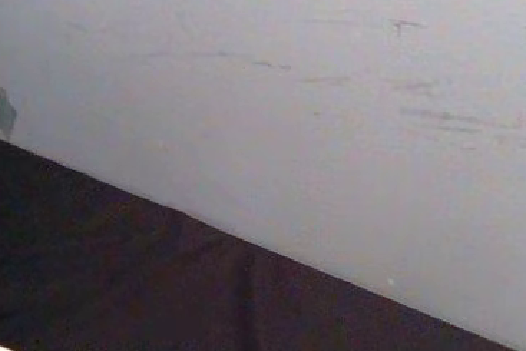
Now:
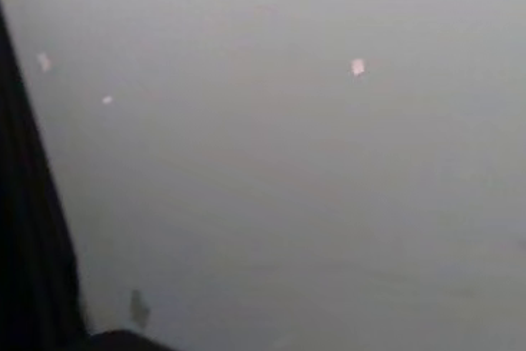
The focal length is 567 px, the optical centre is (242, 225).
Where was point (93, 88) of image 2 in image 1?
out of view
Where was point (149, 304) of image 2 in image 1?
[16, 106]
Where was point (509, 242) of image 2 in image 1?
[386, 20]
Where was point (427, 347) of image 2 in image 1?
[295, 137]
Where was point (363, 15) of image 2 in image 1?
out of view
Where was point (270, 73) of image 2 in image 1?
out of view
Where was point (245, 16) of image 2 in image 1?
out of view
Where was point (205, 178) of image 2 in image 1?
out of view
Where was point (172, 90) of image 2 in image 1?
out of view
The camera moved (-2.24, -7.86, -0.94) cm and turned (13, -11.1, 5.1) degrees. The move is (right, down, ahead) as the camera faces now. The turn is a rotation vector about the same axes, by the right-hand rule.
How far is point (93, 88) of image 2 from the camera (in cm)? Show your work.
In image 1: out of view, so can't triangulate
Estimated depth ≈ 80.2 cm
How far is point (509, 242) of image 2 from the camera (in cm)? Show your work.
In image 1: (386, 20)
Lens distortion: small
Corrected for the turn = (386, 20) rotated by (-13, 11.1, -5.1) degrees = (485, 131)
Shift in y = 131 - 242 = -111 px
Pixels from centre = 131 - 225 = -94 px
Depth = (focal length * move down - pixels from centre * move ahead) / shift = (567 * (-7.86) - (-94) * (-0.94)) / (-111) = (-4456.62 - 88.36) / (-111) = -4544.98 / (-111) = 40.9 cm
